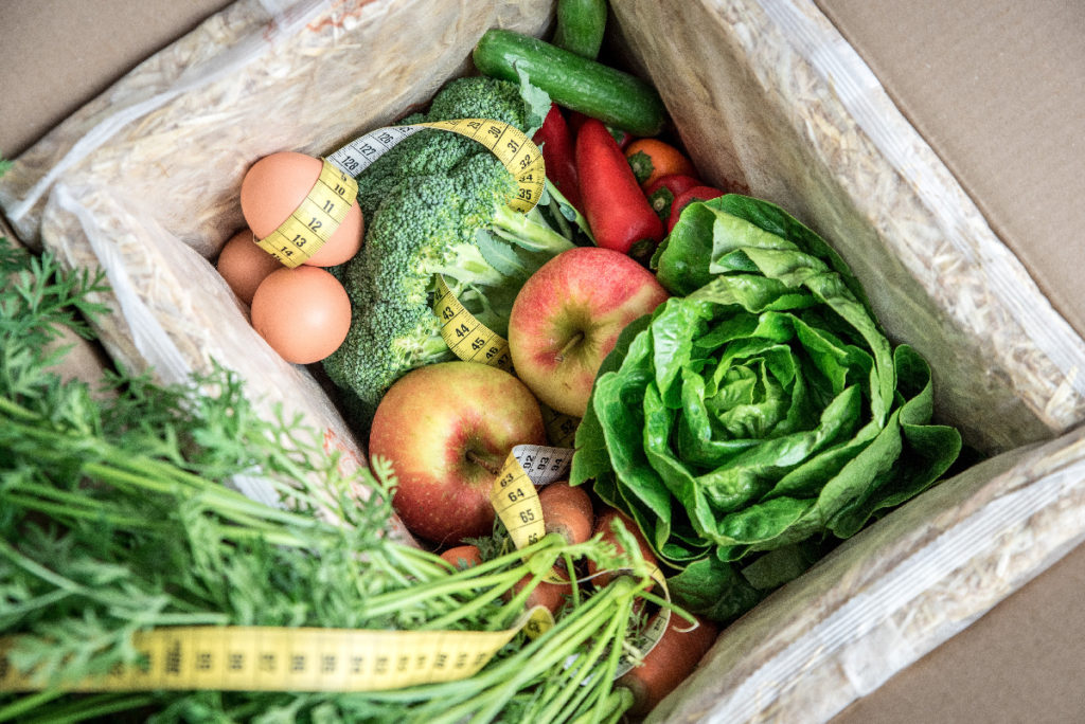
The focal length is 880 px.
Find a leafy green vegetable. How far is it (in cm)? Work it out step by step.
Pixel: (758, 406)
Edge pixels: (728, 618), (777, 209)
Span in the image = √((777 - 728)² + (618 - 209)²) = 412 px
Physical span ≈ 17.9 cm
Depth = focal length · physical span / span in the image = 880 · 17.9 / 412 = 38.2 cm
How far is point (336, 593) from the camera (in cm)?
27.2
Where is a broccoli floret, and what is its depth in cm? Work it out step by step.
Pixel: (434, 240)
Edge pixels: (356, 422), (509, 85)
Span in the image = √((509 - 356)² + (422 - 85)²) = 370 px
Physical span ≈ 18.1 cm
Depth = focal length · physical span / span in the image = 880 · 18.1 / 370 = 43.0 cm
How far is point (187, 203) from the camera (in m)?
0.399
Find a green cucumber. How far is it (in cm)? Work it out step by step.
Pixel: (573, 80)
Edge pixels: (480, 41), (664, 120)
Span in the image = √((664 - 480)² + (120 - 41)²) = 200 px
Physical span ≈ 10.6 cm
Depth = focal length · physical span / span in the image = 880 · 10.6 / 200 = 46.6 cm
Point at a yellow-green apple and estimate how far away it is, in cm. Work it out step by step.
Pixel: (451, 445)
Edge pixels: (419, 536), (480, 364)
Span in the image = √((480 - 419)² + (536 - 364)²) = 182 px
Physical span ≈ 8.8 cm
Depth = focal length · physical span / span in the image = 880 · 8.8 / 182 = 42.5 cm
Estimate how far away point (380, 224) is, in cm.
41.6
